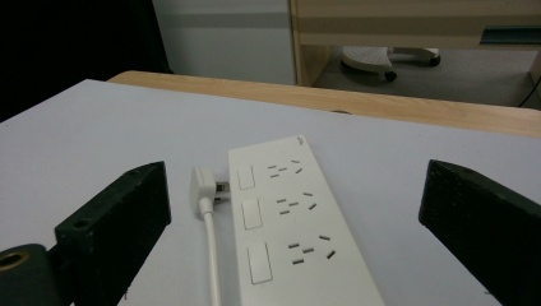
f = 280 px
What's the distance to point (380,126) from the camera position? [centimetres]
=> About 33 cm.
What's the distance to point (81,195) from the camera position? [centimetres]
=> About 31 cm.
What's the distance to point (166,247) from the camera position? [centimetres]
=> About 24 cm.
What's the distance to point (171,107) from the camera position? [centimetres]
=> About 45 cm.
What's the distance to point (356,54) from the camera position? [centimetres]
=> About 179 cm.
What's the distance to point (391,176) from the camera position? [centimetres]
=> About 27 cm.
